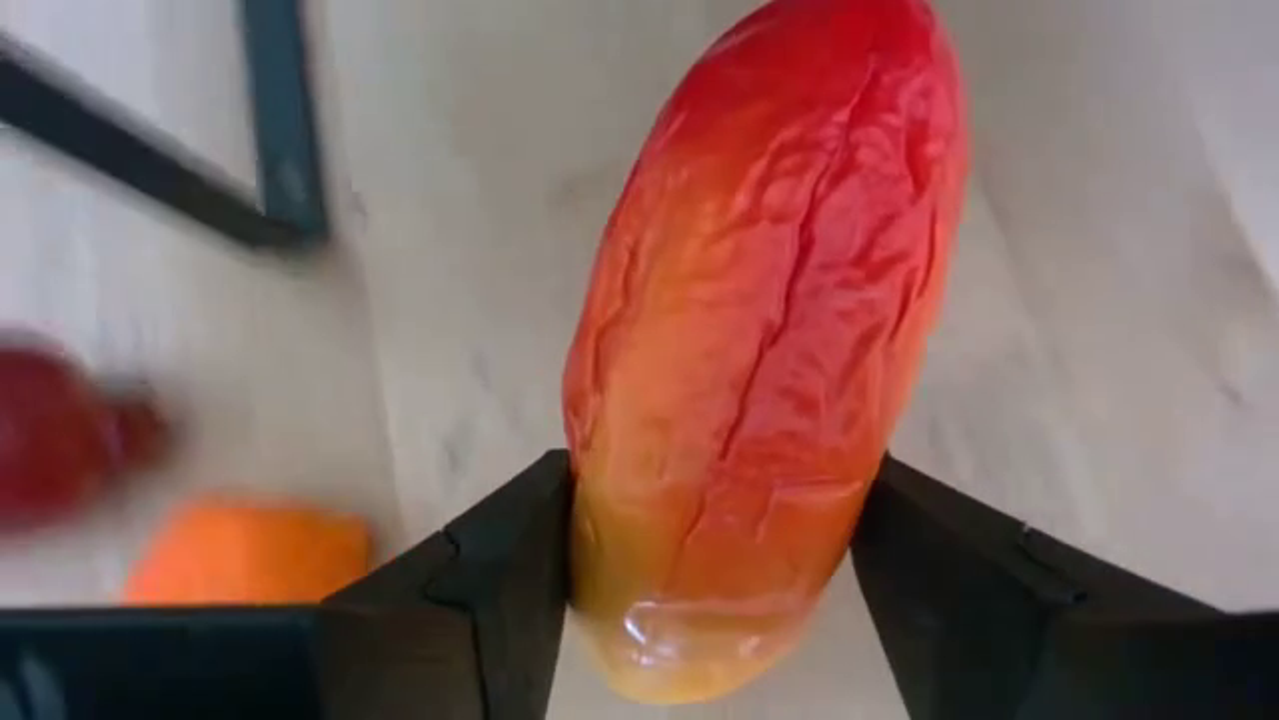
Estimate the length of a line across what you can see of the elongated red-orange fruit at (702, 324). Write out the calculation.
Actual size ≈ 4.4 cm
Edges: (589, 287), (908, 393)
Size in pixels = √((908 − 589)² + (393 − 287)²) = 336 px
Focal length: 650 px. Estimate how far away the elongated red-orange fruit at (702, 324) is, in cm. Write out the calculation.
Depth = focal length × actual size ÷ size in pixels = 650 × 4.4 ÷ 336 = 8.5 cm
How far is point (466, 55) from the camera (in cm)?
15.2
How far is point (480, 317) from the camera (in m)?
0.139
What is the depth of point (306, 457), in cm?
13.4
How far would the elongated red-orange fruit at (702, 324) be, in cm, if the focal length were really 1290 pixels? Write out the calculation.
Depth = focal length × actual size ÷ size in pixels = 1290 × 4.4 ÷ 336 = 16.9 cm
